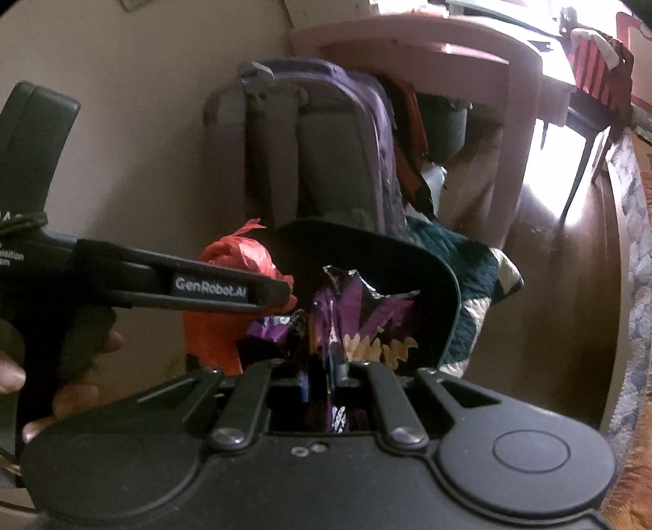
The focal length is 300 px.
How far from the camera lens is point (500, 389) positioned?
0.744 metres

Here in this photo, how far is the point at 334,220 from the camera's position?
436mm

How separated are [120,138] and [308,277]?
0.370 m

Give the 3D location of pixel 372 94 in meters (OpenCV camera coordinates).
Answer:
(0.074, -0.253, 0.362)

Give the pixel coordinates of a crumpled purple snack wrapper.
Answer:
(359,318)

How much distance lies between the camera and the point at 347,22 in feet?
1.384

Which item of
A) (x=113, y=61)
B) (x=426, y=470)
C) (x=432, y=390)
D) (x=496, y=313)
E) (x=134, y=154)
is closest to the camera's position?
(x=426, y=470)

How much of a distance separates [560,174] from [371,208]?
1401mm

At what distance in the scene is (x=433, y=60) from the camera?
16.35 inches

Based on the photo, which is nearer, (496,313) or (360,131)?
(360,131)

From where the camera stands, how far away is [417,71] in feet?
1.489

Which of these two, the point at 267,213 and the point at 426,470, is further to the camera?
the point at 267,213

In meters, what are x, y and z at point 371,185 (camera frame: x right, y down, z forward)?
(0.071, -0.125, 0.393)

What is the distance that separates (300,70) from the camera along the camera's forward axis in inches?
13.44

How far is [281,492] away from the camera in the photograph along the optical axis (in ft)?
0.138

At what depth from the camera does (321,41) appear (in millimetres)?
484

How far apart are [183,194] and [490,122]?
1.693m

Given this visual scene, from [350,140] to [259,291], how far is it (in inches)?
10.80
